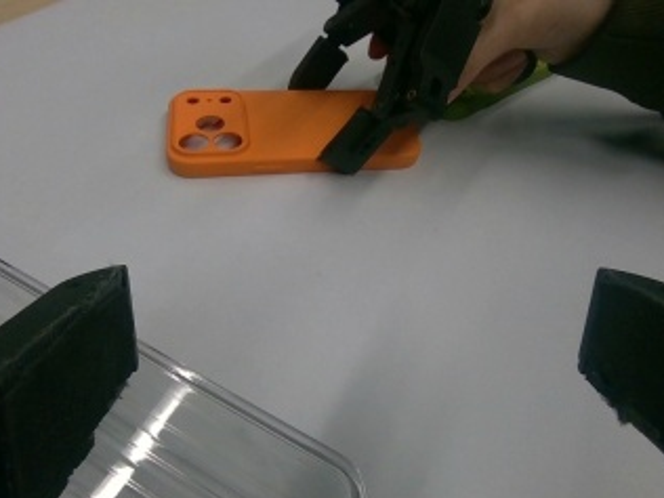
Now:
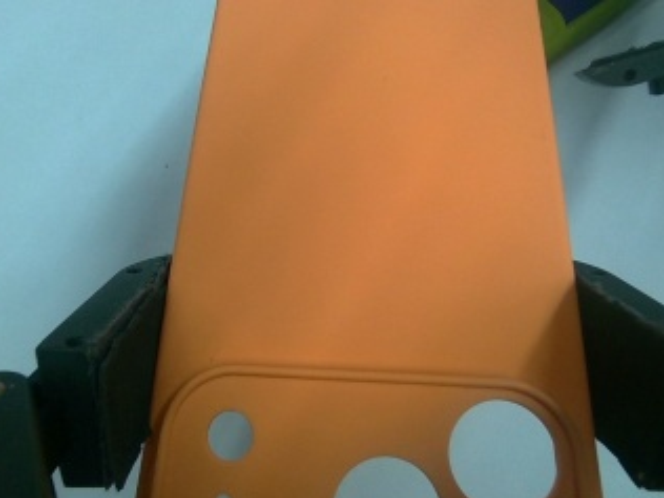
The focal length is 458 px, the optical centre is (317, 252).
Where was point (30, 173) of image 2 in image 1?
[147, 148]
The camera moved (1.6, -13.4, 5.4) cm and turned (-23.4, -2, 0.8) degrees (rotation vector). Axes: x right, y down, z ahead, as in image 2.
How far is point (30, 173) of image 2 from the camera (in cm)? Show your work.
Same point in image 1: (147, 148)
Lens distortion: small
Without the rotation = (147, 148) rotated by (23.4, 2, -0.8) degrees = (129, -77)
Disparity in y = -77 − 173 = -250 px
Pixels from centre = -77 − 252 = -329 px
Depth = (focal length × move down − pixels from centre × move ahead) ÷ disparity = (458 × (-13.4) − (-329) × 5.4) ÷ (-250) = (-6137.2 − (-1776.6)) ÷ (-250) = -4360.6 ÷ (-250) = 17.4 cm
